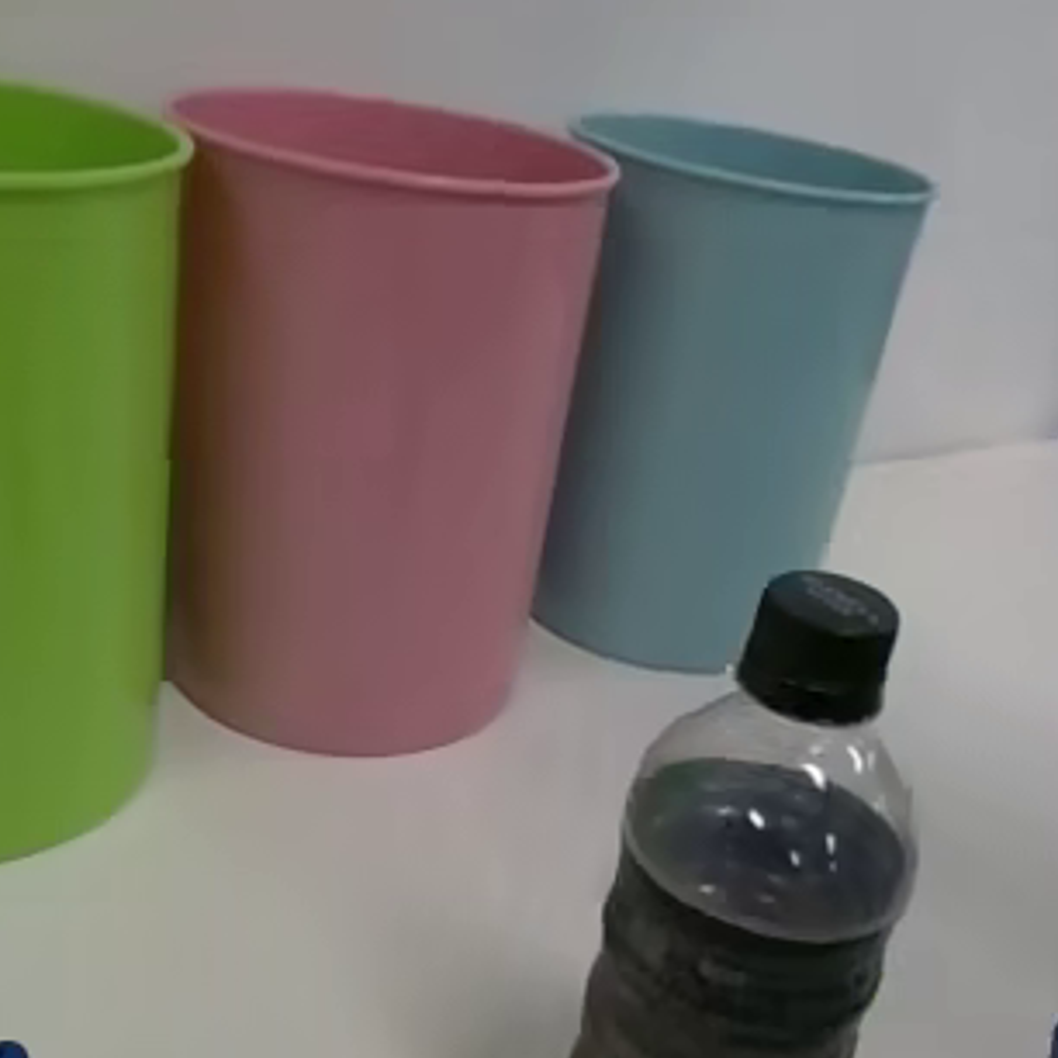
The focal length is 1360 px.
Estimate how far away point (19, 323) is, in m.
0.367
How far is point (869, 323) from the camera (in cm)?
57.5
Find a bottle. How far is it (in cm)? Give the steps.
Pixel: (738, 959)
Opposite edges: (605, 895), (882, 957)
Size in the image = √((882 - 605)² + (957 - 895)²) = 284 px
Real size ≈ 6.5 cm
Depth = focal length · real size / size in the image = 1360 · 6.5 / 284 = 31.1 cm
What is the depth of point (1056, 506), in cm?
92.6
